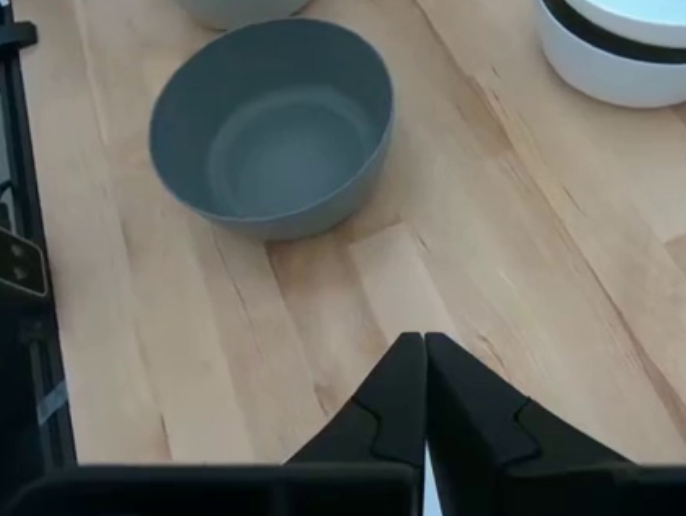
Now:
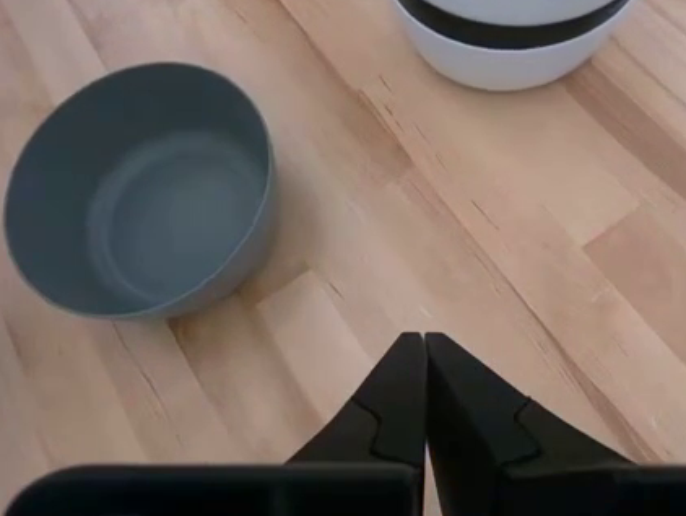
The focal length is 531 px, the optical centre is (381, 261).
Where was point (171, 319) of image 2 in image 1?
[268, 243]
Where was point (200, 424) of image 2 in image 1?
[280, 339]
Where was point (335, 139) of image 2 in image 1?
[443, 114]
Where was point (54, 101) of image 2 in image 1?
[195, 46]
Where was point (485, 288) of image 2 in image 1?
[564, 266]
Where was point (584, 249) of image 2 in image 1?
[665, 246]
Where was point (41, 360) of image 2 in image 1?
[147, 261]
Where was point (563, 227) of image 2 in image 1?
[648, 223]
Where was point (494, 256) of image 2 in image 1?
[578, 238]
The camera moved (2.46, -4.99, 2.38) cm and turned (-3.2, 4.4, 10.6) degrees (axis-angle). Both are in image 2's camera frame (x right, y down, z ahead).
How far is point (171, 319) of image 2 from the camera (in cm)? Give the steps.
Same point in image 1: (268, 243)
Lens distortion: small
Corrected for the turn = (268, 243) rotated by (3.2, -4.4, -10.6) degrees = (220, 238)
Parallax in y = 238 - 319 = -81 px
Pixels from centre = 238 - 261 = -23 px
Depth = (focal length * move down - pixels from centre * move ahead) / parallax = (531 * (-4.99) - (-23) * 2.38) / (-81) = (-2649.69 - (-54.74)) / (-81) = -2594.95 / (-81) = 32.0 cm
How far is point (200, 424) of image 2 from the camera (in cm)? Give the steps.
Same point in image 1: (280, 339)
Lens distortion: small
Corrected for the turn = (280, 339) rotated by (3.2, -4.4, -10.6) degrees = (252, 331)
Parallax in y = 331 - 424 = -93 px
Pixels from centre = 331 - 261 = 70 px
Depth = (focal length * move down - pixels from centre * move ahead) / parallax = (531 * (-4.99) - 70 * 2.38) / (-93) = (-2649.69 - 166.6) / (-93) = -2816.29 / (-93) = 30.3 cm
